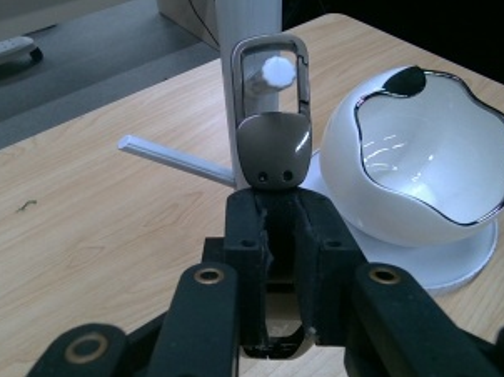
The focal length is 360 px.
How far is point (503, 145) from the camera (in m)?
0.257
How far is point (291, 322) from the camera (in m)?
0.105
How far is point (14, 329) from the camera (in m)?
0.263
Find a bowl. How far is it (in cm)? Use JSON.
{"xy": [419, 147], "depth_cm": 30.5}
